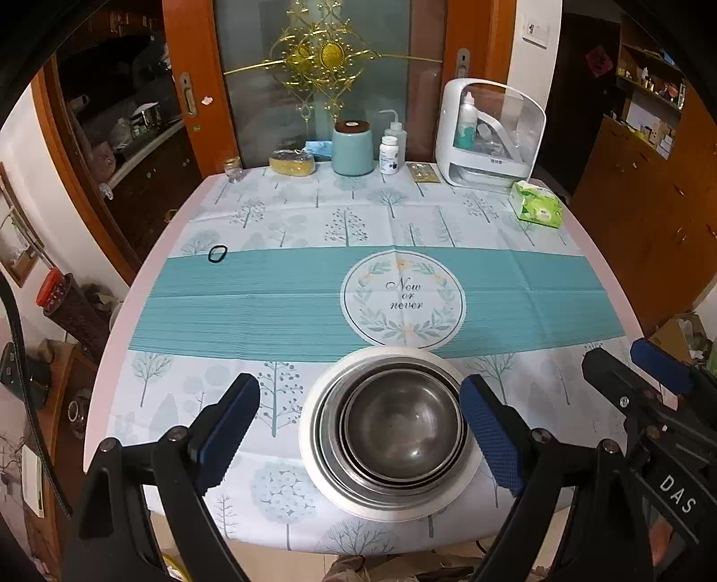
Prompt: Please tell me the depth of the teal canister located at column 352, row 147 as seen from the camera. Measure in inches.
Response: 23.5

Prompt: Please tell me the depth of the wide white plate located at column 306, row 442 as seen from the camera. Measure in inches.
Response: 11.2

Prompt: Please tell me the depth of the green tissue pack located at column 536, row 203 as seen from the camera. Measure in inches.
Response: 21.0

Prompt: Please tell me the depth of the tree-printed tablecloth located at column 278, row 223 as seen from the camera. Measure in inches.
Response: 21.6

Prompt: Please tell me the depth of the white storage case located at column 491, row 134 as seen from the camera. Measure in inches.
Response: 19.7

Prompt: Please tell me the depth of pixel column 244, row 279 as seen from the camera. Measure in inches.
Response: 18.0

